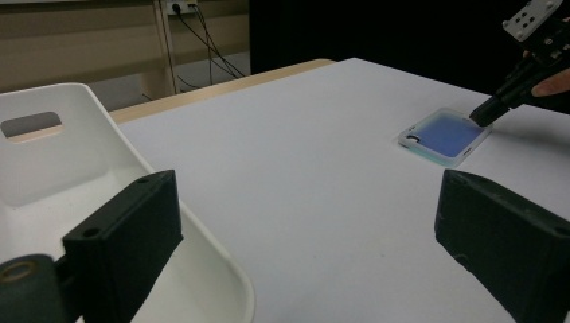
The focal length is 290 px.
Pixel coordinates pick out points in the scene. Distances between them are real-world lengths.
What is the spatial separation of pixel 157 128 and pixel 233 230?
21.4 cm

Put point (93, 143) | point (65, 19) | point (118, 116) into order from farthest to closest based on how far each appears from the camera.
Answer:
point (65, 19) → point (118, 116) → point (93, 143)

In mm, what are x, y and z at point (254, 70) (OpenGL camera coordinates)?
(-167, 503, -1615)

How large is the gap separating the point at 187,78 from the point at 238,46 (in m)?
0.476

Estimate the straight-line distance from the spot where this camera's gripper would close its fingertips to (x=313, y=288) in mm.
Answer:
127

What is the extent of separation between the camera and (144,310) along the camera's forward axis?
193mm

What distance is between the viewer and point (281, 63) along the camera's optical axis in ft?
4.954

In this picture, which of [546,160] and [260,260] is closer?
[260,260]

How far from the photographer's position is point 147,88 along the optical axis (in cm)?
204.9

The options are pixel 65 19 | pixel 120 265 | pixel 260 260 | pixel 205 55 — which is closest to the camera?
pixel 120 265

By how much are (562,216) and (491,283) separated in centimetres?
29.7

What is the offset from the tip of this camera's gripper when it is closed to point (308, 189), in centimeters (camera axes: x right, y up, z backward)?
(1.5, -2.1, -18.6)

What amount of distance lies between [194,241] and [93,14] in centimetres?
163.6

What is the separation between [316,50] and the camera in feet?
4.359

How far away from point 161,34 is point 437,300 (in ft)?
5.724

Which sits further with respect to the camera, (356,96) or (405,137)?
(356,96)

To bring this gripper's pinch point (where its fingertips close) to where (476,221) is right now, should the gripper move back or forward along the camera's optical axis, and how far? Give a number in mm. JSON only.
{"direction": "back", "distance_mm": 34}

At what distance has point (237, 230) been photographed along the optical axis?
249 mm

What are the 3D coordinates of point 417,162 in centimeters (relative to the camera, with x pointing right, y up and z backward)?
(15.9, -0.1, -34.9)

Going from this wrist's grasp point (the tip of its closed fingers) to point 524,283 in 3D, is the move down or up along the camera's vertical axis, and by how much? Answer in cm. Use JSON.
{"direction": "down", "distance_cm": 2.0}

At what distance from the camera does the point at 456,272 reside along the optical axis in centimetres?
22.4

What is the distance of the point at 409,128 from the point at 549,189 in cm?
16.6

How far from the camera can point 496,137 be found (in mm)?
403

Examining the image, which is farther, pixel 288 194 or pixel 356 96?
pixel 356 96

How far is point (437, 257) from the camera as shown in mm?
235

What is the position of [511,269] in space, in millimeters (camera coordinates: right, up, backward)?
(54, -26, -69)

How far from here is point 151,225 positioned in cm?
7.6
